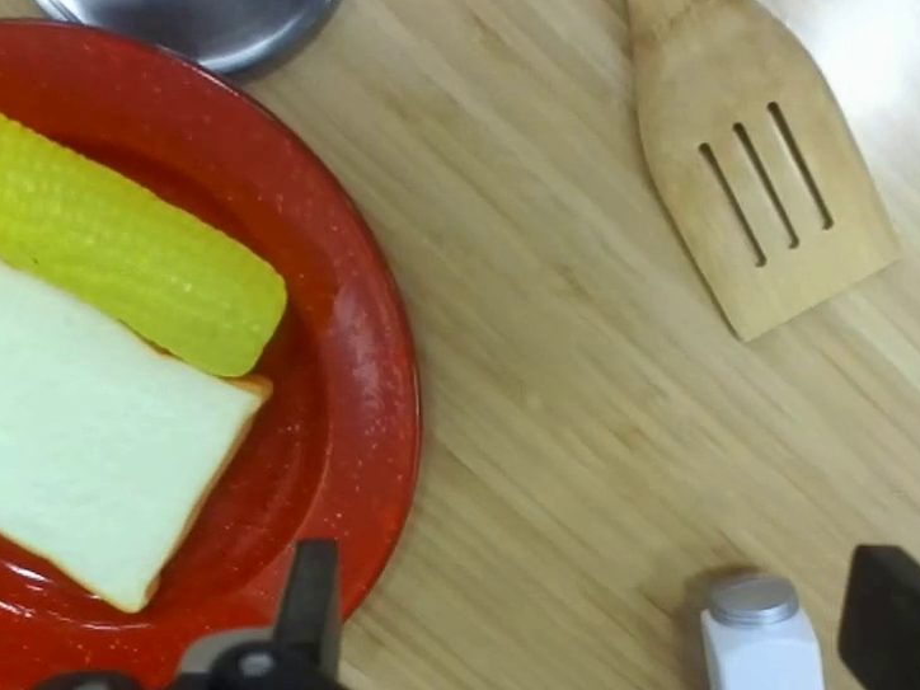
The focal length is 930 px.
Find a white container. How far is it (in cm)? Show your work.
Pixel: (766, 683)
Edge pixels: (710, 679), (820, 664)
Apparent size = sqrt((820 - 710)**2 + (679 - 664)**2) = 111 px
Actual size ~ 3.9 cm
Distance = focal length * actual size / apparent size = 930 * 3.9 / 111 = 32.7 cm
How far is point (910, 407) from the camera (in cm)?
33.1
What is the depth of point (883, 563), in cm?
14.9
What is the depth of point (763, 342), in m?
0.327
